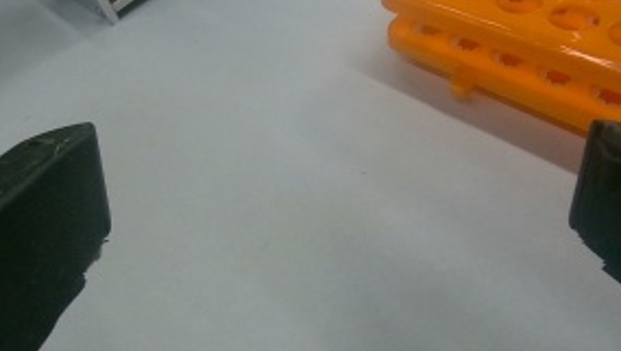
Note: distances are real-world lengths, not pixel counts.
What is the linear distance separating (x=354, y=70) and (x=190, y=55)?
0.350 feet

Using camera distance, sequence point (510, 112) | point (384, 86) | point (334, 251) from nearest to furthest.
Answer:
1. point (334, 251)
2. point (510, 112)
3. point (384, 86)

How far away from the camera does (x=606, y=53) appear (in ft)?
0.55

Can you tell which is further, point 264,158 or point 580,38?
point 264,158

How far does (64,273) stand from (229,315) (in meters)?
0.12

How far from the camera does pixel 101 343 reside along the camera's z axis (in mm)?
187

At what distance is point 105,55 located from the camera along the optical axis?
0.31 meters

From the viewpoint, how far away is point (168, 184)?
231 millimetres

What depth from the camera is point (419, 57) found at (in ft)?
0.76

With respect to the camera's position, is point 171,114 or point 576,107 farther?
point 171,114

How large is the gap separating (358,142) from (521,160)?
0.236 feet

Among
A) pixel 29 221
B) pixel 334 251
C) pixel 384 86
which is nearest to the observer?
pixel 29 221

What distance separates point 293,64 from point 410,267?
0.457 feet

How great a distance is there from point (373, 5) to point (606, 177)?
23.9cm

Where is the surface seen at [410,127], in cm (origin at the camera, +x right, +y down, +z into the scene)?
(4.8, -2.3, 22.6)

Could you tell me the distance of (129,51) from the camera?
0.31 m

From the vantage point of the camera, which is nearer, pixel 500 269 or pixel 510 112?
pixel 500 269

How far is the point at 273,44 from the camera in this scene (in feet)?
0.93

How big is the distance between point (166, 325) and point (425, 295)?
9.9 centimetres

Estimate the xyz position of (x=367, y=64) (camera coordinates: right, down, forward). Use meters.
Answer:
(0.031, -0.062, 0.258)

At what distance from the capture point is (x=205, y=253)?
0.668ft

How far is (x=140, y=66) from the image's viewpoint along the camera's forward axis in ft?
0.97

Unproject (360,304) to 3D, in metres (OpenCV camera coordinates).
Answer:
(0.018, 0.047, 0.179)
